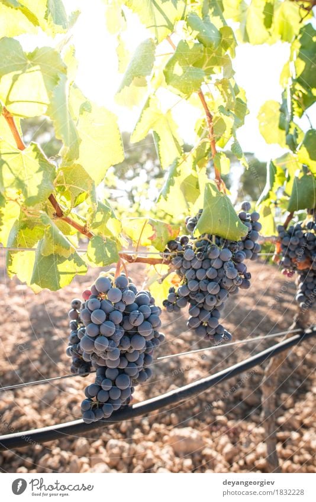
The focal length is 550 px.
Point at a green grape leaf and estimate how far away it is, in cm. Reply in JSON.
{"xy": [95, 141], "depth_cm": 65.8}
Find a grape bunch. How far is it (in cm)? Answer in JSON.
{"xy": [114, 342], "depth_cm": 66.9}
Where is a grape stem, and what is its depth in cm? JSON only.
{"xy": [210, 132], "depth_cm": 81.1}
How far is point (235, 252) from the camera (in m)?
0.769
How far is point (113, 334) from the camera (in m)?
0.662
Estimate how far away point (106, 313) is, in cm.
66.8
